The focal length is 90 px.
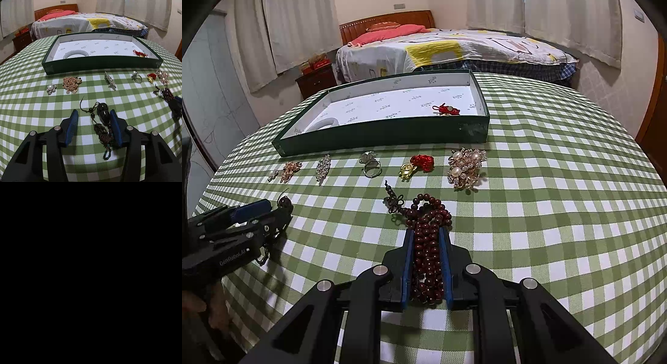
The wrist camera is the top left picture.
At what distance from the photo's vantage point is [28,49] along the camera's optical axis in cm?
32.6

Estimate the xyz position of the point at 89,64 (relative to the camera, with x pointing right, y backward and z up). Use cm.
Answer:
(-0.2, -17.6, 5.6)

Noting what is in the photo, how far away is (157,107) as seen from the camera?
0.129 m

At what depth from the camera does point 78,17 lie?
0.494m

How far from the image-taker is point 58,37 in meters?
0.274

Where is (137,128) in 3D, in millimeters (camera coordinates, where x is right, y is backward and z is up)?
(72, -110, -59)

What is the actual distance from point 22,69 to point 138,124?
0.327 metres

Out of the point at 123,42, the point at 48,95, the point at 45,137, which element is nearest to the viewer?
the point at 45,137

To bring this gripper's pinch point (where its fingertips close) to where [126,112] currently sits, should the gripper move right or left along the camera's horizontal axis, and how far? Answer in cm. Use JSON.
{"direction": "right", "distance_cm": 5.2}

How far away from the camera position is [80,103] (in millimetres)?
139

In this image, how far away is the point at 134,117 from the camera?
12.2cm

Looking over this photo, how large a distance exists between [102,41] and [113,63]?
0.576ft

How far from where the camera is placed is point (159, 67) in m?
0.213

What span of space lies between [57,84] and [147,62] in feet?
0.741

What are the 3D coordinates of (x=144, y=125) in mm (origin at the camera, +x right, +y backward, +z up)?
(86, -112, -56)

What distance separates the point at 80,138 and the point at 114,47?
28.1 centimetres

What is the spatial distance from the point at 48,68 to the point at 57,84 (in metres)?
0.043

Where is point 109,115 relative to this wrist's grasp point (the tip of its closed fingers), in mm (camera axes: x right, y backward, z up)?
(20, 20, 0)

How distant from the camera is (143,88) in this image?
0.158 meters

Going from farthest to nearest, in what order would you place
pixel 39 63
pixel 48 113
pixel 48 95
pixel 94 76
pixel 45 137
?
pixel 39 63, pixel 94 76, pixel 48 95, pixel 48 113, pixel 45 137

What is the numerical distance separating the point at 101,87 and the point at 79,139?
98 millimetres

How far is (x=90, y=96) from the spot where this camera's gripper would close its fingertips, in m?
0.030

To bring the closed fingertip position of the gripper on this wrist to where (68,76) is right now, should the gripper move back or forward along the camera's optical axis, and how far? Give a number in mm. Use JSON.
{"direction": "forward", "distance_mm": 47}

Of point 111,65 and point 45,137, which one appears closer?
point 45,137

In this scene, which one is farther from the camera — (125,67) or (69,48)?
(69,48)

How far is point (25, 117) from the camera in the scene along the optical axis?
117 mm

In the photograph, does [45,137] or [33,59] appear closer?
[45,137]
